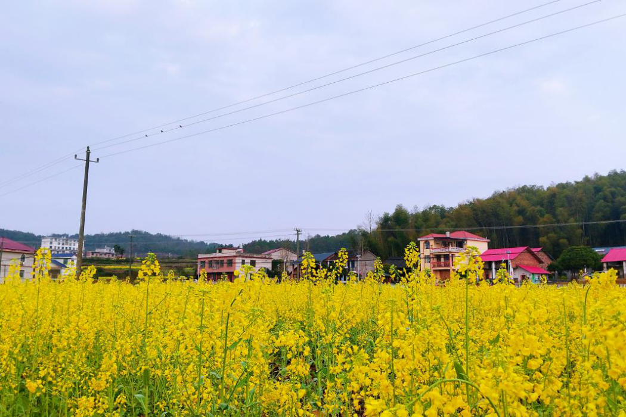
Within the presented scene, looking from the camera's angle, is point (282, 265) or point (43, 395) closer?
point (43, 395)

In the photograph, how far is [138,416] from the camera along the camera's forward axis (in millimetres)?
4594

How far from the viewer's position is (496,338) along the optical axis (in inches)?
107

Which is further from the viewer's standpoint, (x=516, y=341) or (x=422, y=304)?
(x=422, y=304)

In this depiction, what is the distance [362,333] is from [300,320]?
144cm

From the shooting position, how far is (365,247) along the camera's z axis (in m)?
67.6

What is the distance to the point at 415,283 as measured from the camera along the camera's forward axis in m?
5.64

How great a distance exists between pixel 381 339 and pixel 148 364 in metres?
2.31

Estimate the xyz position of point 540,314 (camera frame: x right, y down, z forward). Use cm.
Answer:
(126, 59, 243)

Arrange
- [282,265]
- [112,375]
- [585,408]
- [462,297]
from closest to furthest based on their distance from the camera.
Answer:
[585,408]
[112,375]
[462,297]
[282,265]

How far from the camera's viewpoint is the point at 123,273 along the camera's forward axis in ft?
167

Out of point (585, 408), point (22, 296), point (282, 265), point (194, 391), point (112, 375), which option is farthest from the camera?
point (282, 265)

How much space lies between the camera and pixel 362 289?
28.2ft

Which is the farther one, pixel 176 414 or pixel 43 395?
pixel 43 395

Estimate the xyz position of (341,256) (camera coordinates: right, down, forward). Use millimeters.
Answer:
(490, 831, 7578)

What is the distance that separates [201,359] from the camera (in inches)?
124

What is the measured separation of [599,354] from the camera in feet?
6.92

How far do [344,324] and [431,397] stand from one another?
12.1 feet

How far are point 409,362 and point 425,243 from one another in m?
54.2

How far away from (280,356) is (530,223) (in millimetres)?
67886

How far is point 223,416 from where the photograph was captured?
308cm

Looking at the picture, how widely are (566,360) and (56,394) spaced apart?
4010 mm

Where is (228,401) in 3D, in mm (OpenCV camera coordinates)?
(-584, 1327, 3010)
